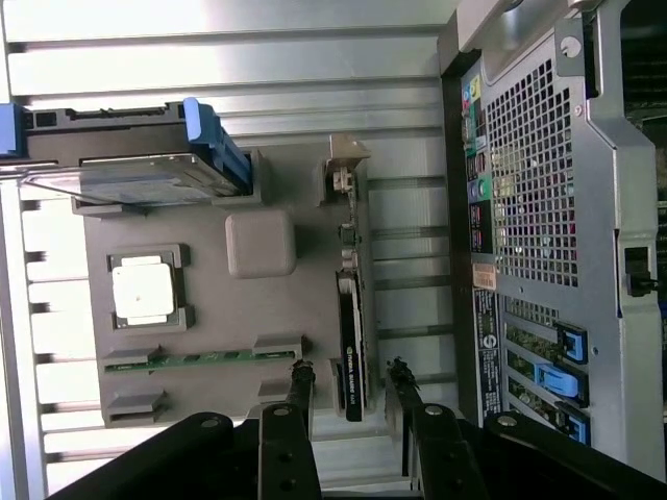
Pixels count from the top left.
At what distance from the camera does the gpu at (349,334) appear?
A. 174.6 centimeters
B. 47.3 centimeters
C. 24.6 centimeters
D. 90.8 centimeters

C

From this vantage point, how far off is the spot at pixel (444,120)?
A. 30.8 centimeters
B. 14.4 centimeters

A

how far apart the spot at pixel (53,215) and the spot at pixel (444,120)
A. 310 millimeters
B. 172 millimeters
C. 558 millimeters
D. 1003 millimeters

A

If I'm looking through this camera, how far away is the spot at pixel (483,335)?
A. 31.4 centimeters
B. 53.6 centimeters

A

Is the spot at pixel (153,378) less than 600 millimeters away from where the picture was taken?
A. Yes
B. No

A

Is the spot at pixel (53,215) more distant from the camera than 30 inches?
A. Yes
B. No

B

